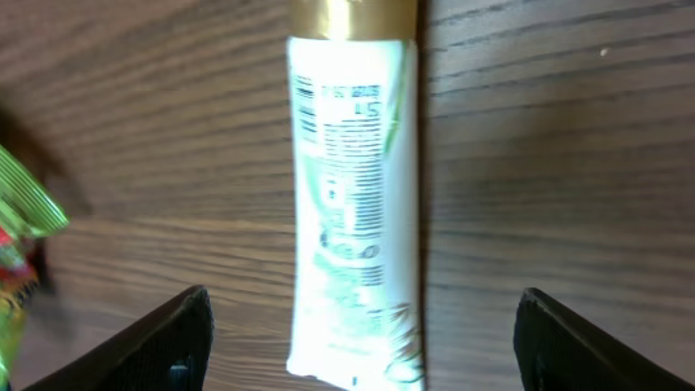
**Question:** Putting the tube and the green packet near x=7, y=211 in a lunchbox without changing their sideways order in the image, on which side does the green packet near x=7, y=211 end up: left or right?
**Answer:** Left

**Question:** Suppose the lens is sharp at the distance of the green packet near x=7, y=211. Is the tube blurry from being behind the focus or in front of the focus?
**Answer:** In front of the focus

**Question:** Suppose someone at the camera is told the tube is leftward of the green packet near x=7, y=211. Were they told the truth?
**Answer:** No

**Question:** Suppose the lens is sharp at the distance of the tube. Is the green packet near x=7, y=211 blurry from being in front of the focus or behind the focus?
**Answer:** Behind the focus

